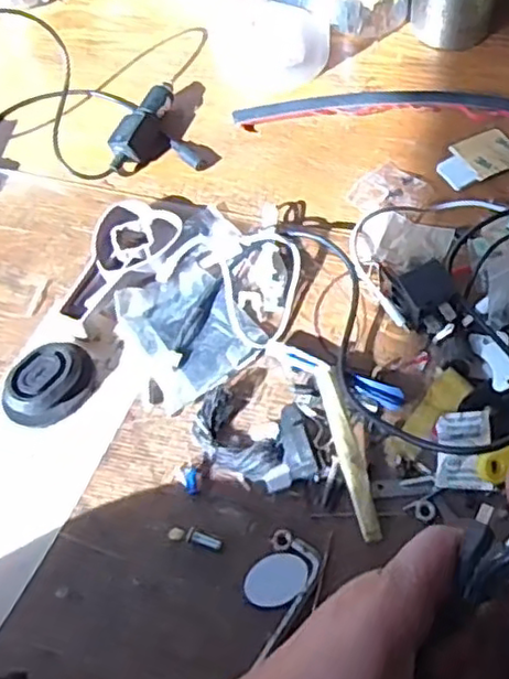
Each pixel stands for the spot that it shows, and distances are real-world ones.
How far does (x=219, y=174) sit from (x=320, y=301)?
4.97 inches

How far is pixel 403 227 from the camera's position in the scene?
0.447 meters

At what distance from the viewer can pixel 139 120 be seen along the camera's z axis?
19.53 inches

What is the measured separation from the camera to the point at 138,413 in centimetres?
41.4

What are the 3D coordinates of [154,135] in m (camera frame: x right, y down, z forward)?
(-0.074, -0.152, 0.510)

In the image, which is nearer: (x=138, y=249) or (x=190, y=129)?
(x=138, y=249)

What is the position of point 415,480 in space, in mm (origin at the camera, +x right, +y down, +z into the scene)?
(85, 72, 375)

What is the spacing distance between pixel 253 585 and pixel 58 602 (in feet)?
0.302

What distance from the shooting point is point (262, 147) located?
0.498 meters

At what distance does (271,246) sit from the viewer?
44.1 cm

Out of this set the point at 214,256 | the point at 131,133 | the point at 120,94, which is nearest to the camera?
the point at 214,256

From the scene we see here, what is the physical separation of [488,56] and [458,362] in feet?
0.908

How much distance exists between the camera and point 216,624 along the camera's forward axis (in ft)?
1.171

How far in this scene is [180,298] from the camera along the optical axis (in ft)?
1.434

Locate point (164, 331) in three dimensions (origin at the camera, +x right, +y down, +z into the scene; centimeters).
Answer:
(-5.2, -0.7, 42.6)

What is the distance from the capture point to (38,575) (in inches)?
14.92

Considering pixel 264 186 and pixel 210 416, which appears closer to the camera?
pixel 210 416

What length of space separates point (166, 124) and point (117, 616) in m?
0.325

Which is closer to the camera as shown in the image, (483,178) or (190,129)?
(483,178)

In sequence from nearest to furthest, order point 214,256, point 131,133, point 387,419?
point 387,419 → point 214,256 → point 131,133

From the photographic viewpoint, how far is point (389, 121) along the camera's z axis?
0.493 m

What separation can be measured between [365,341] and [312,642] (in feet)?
0.649

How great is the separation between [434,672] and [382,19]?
45.4 centimetres
